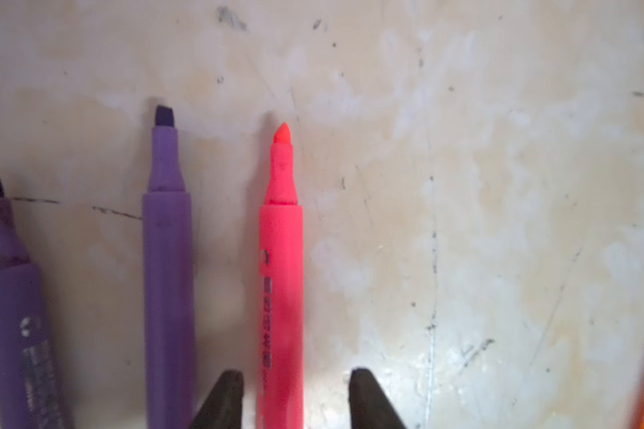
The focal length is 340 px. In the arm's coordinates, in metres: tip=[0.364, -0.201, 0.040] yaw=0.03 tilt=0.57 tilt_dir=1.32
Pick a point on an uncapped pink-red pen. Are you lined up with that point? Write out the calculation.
Uncapped pink-red pen: pixel (279, 291)
Where the gripper would land: (286, 369)
Error right in the picture ~ -0.002 m
Error up in the picture ~ 0.023 m
Picture right, in the arm's axes = (cos(yaw), sin(yaw)) = (cos(0.03), sin(0.03)) = (1.000, 0.030)
Picture up, in the arm's axes = (-sin(yaw), cos(yaw)) = (-0.030, 1.000)
Move = error right * picture right + error up * picture up = -0.002 * (1.000, 0.030) + 0.023 * (-0.030, 1.000) = (-0.003, 0.023) m
New position = tip + move = (0.364, -0.201) + (-0.003, 0.023) = (0.361, -0.178) m
Length of the move = sqrt((-0.003)**2 + 0.023**2) = 0.023 m
Lined up (within 0.02 m)? 0.023 >= 0.02, so no
